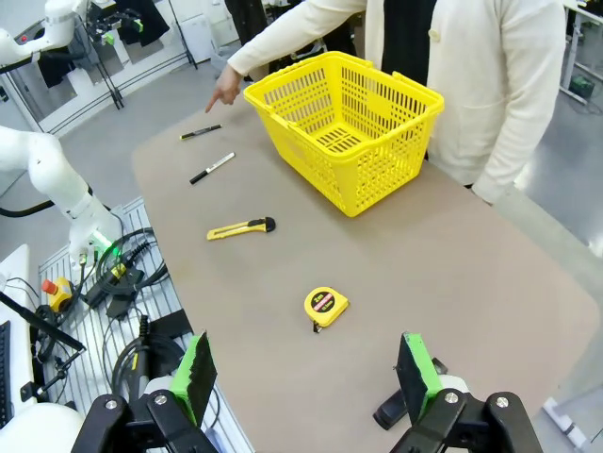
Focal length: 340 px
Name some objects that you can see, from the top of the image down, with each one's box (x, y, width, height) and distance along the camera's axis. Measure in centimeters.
yellow plastic basket: [245, 52, 199, 165], 80.4 cm
yellow utility knife: [207, 217, 69, 24], 67.4 cm
yellow tape measure: [304, 287, 46, 46], 53.1 cm
black handheld object: [130, 315, 20, 83], 64.0 cm
black handheld object: [373, 390, 35, 40], 41.5 cm

